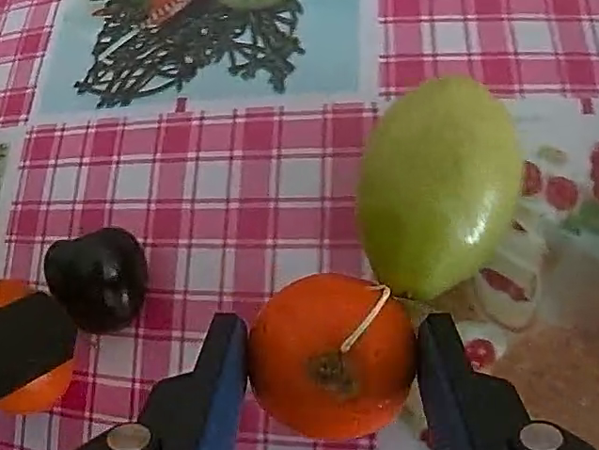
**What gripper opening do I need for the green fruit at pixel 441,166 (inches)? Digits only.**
1.4

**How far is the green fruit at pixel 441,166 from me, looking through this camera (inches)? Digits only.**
4.8

